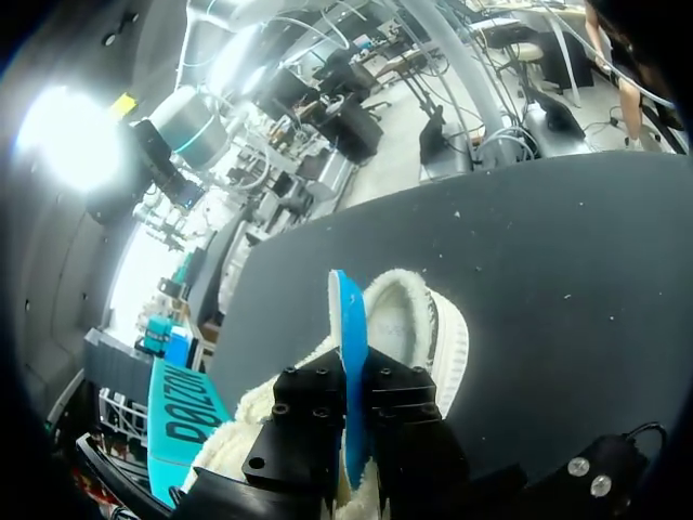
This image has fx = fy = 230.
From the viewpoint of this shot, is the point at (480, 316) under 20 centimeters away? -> Yep
